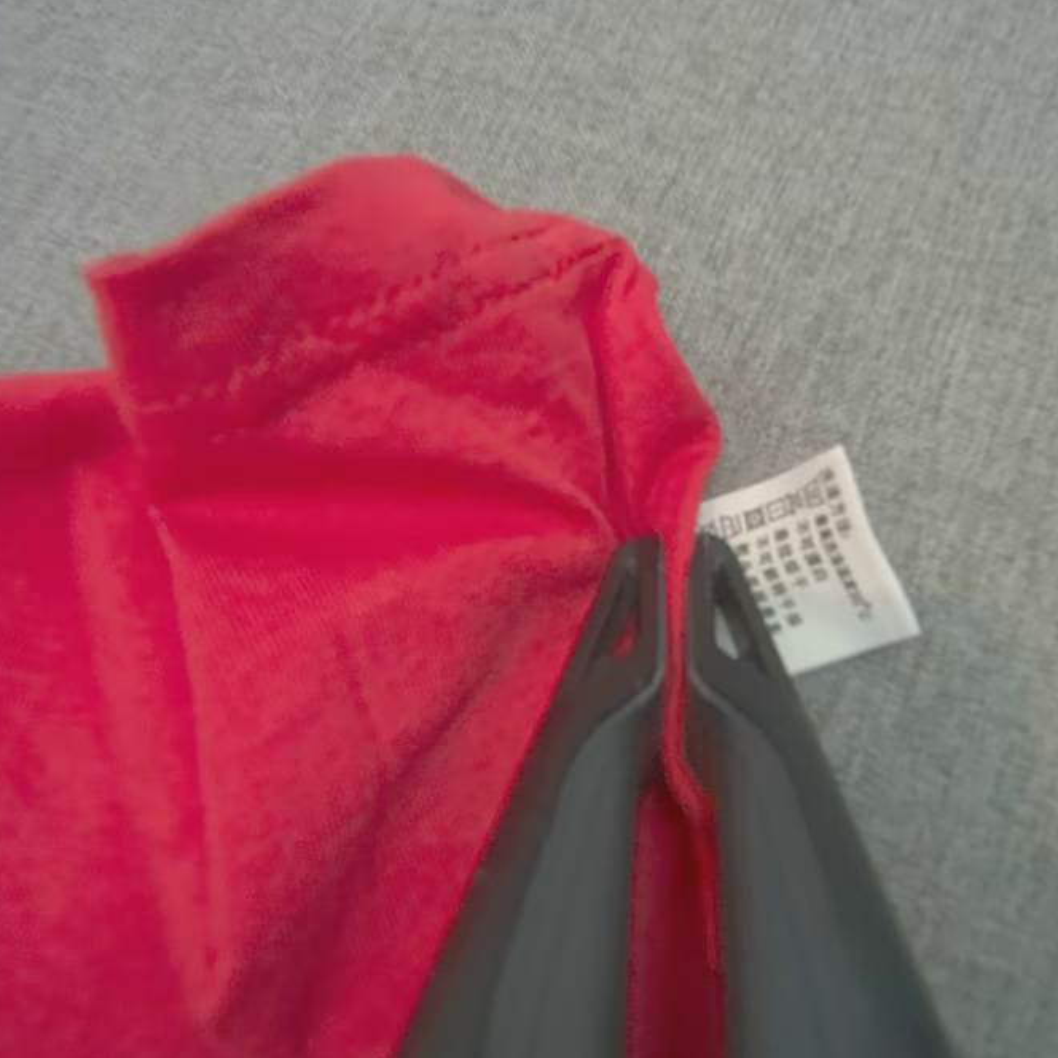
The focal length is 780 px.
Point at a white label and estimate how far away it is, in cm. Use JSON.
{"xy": [789, 520], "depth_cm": 10.2}
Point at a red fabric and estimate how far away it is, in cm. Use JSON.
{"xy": [102, 639], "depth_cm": 10.5}
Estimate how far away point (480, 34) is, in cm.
12.8
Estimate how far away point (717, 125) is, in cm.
12.0
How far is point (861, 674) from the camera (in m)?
0.097
